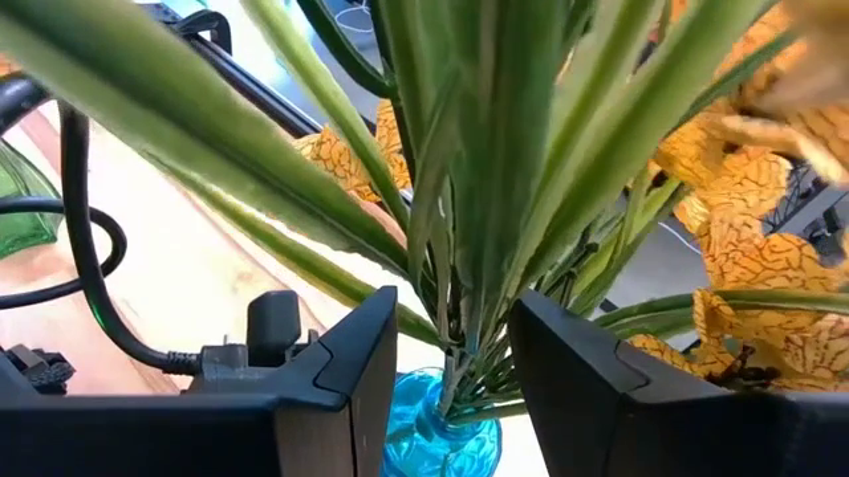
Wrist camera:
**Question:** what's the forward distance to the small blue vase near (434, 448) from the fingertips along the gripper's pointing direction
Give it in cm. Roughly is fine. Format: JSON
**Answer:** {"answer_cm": 6}

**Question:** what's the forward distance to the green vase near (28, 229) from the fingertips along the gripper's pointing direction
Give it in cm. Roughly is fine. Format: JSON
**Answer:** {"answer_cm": 19}

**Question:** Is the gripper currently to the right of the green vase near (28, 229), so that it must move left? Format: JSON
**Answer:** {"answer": true}

